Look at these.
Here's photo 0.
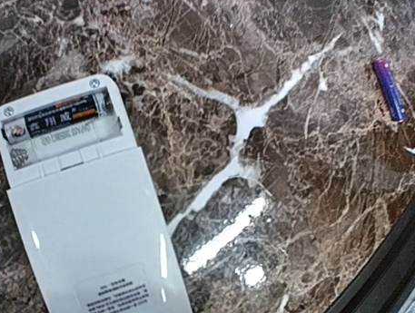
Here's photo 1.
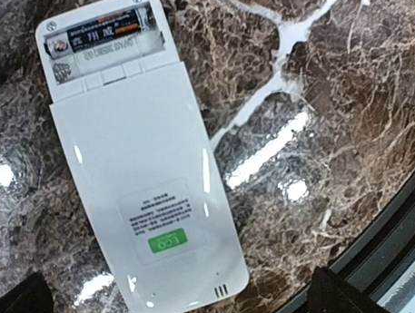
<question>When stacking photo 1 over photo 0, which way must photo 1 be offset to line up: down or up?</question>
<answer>down</answer>
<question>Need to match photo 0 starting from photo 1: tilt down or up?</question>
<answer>up</answer>
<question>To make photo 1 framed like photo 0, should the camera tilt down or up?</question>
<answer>up</answer>
